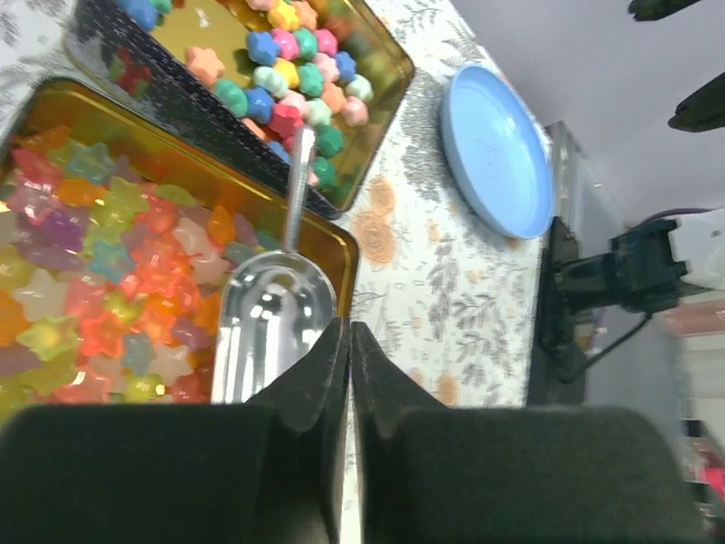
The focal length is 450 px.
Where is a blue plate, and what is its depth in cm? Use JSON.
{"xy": [499, 147], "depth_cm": 51.8}
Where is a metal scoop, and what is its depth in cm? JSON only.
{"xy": [272, 323], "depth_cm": 23.3}
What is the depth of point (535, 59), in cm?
61.3
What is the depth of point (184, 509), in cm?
2.9
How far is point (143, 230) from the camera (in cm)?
22.2
